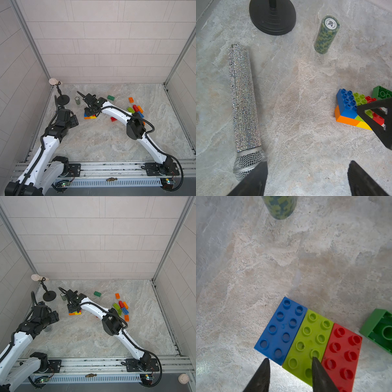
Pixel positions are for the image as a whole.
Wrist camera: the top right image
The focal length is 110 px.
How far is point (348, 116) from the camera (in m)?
0.221
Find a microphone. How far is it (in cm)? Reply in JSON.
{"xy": [243, 101], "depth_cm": 18.8}
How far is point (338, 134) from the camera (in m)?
0.244
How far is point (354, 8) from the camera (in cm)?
34.9
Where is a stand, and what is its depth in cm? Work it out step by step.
Pixel: (272, 17)
Opposite edges: (250, 17), (296, 17)
Size in pixels = 296 - 250 = 46 px
Real size ≈ 10.9 cm
Distance = focal length × real size / size in pixels = 110 × 10.9 / 46 = 26.1 cm
